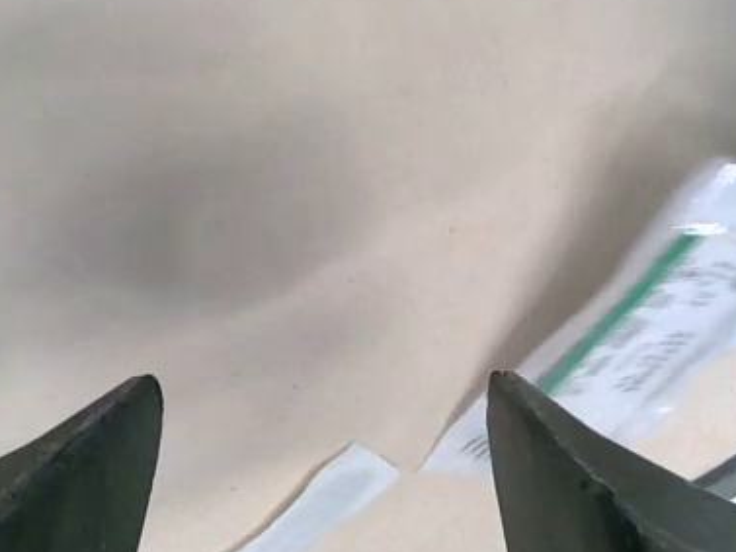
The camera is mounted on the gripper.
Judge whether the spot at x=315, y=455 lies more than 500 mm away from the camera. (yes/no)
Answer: no
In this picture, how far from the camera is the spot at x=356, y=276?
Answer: 189 mm
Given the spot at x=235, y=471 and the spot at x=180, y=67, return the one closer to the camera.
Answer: the spot at x=180, y=67
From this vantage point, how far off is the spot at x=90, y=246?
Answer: 163 mm
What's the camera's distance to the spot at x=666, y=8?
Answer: 178 mm
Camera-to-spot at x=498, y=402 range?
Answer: 139 mm
